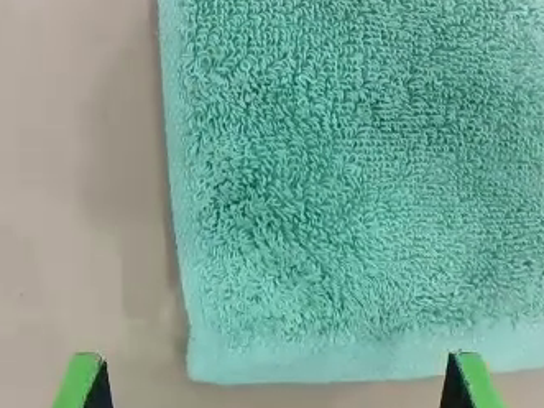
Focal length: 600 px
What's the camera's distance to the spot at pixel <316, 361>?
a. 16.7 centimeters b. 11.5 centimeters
a.
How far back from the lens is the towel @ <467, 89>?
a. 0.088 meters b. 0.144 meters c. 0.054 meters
b.
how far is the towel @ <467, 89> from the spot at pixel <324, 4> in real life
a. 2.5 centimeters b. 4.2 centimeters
b.
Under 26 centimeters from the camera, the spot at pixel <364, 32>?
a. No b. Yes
b.
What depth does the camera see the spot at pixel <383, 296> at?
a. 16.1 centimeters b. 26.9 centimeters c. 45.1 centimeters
a.
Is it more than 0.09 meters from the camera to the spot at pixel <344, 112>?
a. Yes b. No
a.
